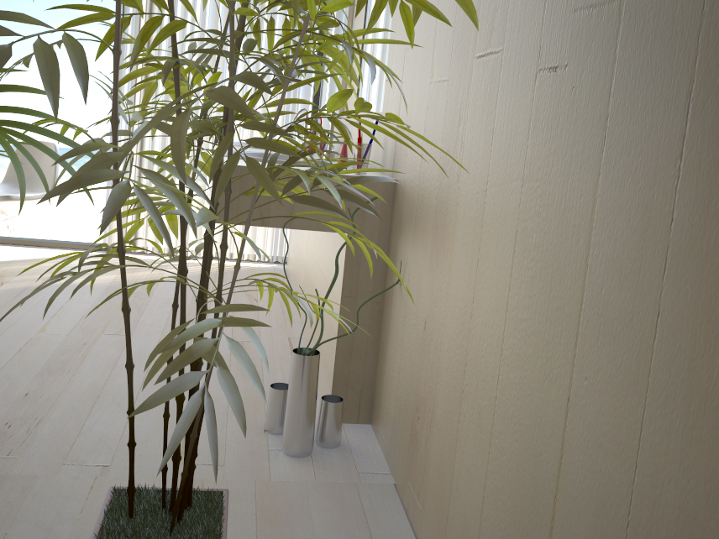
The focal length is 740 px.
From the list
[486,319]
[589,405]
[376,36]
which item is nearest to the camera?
[589,405]

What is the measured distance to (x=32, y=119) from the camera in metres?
13.8

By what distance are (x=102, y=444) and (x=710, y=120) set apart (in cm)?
179

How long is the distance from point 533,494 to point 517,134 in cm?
58

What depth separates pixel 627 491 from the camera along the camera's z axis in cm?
88

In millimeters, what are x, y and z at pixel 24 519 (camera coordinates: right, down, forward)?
(-729, 542, 1661)

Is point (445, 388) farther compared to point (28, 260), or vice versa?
point (28, 260)

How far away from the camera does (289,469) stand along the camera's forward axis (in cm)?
202

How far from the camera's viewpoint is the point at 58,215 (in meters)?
14.3

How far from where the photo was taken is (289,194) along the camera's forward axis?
2.20 m

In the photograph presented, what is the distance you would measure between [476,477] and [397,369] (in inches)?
27.3

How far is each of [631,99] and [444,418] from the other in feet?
2.90

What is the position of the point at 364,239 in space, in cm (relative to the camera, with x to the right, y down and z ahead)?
(1, -5, 115)

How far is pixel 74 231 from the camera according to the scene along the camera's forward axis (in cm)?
1447

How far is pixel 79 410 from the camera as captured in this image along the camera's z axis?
7.41ft

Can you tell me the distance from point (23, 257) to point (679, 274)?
4161 mm

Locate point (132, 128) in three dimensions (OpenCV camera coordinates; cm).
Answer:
(-137, -85, 444)

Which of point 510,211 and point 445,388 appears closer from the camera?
point 510,211

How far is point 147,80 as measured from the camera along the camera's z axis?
3.49ft

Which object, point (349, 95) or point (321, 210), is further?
point (321, 210)

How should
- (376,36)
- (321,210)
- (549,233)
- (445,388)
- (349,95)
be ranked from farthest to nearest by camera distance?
(376,36) > (321,210) > (445,388) > (549,233) > (349,95)

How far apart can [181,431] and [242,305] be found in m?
0.21

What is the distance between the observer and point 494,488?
50.9 inches
